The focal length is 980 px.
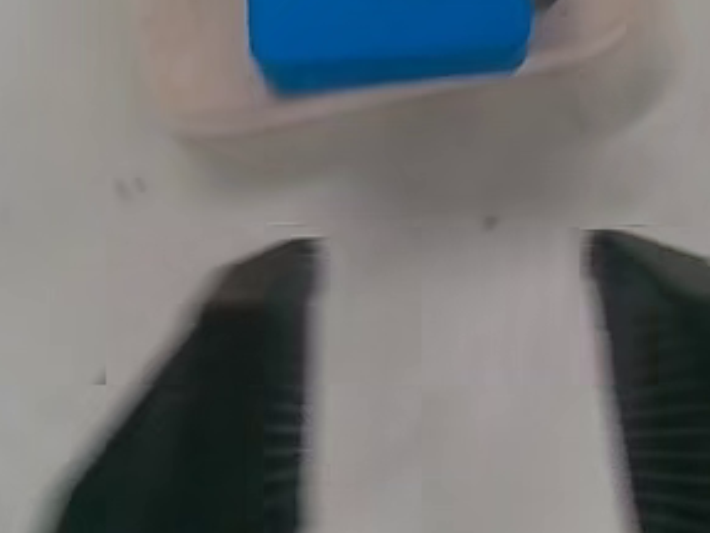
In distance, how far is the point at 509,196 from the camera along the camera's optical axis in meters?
0.129

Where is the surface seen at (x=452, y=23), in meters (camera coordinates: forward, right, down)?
(0.113, 0.012, -0.029)

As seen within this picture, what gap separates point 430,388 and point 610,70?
49 millimetres

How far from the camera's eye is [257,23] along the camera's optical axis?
115mm

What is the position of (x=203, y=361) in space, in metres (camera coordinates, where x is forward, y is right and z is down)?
(0.077, -0.012, 0.007)

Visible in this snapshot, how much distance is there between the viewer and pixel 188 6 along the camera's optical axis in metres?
0.126

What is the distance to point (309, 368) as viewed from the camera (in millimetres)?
95

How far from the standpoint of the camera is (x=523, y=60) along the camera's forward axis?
0.388 ft

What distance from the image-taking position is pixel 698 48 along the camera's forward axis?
12.8 centimetres

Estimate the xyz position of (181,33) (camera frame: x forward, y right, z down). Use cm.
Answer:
(12.6, -2.3, -3.1)

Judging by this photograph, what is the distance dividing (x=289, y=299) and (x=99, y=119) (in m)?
0.064

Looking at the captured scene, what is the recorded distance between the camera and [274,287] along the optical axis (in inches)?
3.32

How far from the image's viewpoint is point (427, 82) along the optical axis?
0.121 m

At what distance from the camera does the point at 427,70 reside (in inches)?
4.60
